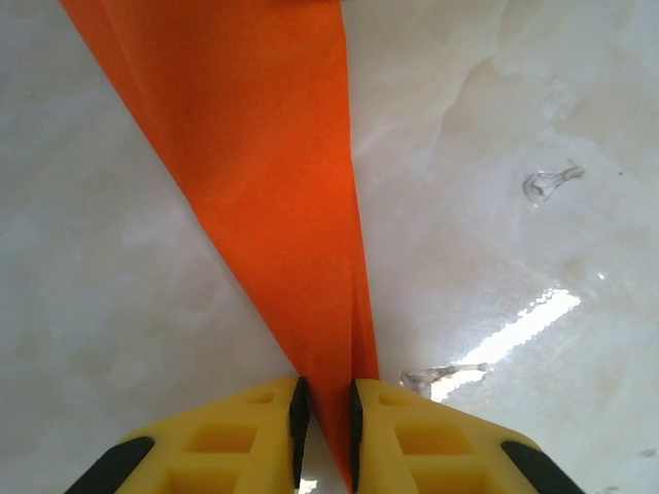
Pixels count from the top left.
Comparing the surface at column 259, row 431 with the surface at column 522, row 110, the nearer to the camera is the surface at column 259, row 431.
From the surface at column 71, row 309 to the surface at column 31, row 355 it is 1.5 centimeters.
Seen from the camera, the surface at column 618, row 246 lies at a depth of 9.4 centimeters.
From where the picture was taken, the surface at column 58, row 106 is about 8.9 centimeters away.
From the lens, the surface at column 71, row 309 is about 9.2 centimeters away.
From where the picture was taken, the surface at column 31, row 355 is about 9.3 centimeters away.
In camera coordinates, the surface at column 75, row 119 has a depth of 8.9 centimeters.
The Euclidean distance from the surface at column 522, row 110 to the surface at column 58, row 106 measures 10.4 centimeters.
